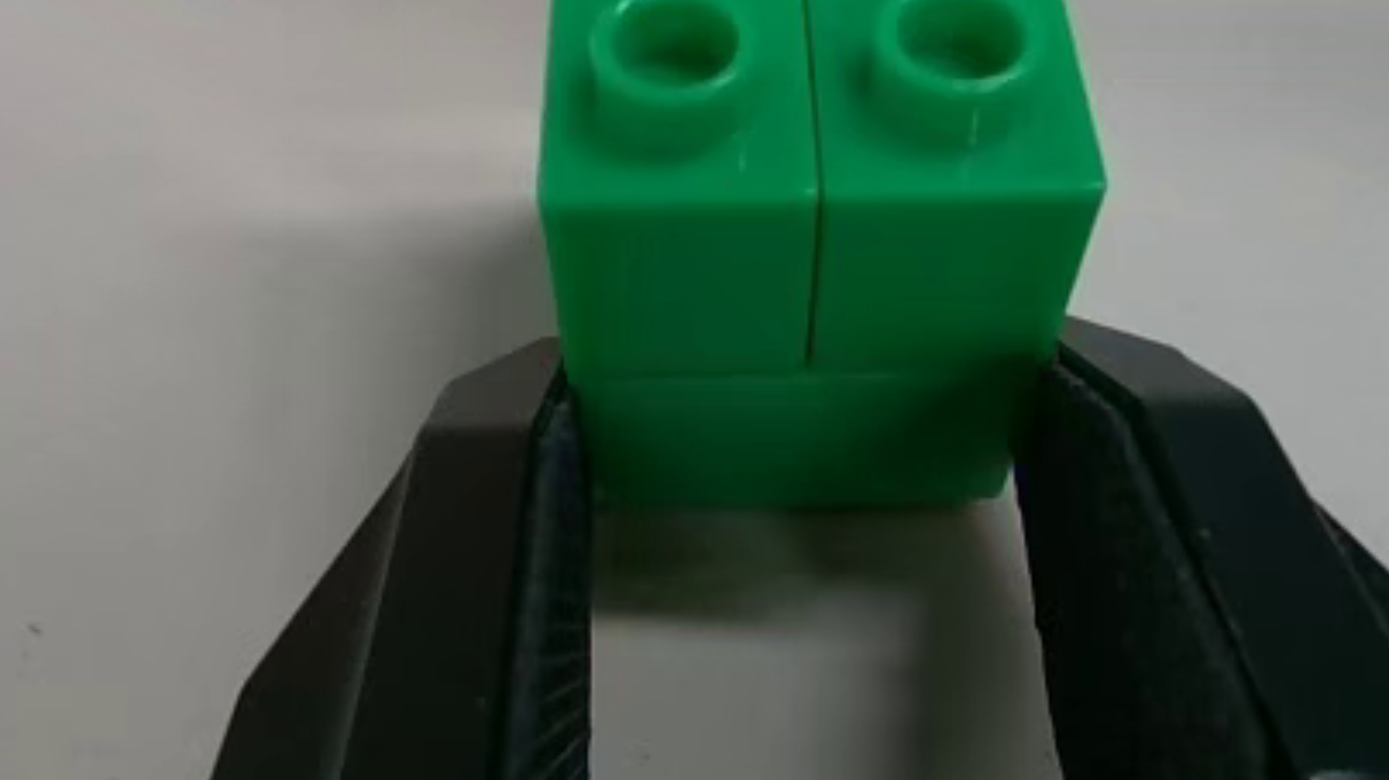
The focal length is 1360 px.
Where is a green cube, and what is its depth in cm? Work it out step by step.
Pixel: (682, 194)
Edge pixels: (548, 96), (809, 96)
Span in the image = 809 - 548 = 261 px
True span: about 1.6 cm
Depth = focal length * true span / span in the image = 1360 * 1.6 / 261 = 8.3 cm
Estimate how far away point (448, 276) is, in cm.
11.0
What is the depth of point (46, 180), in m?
0.116
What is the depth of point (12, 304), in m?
0.109
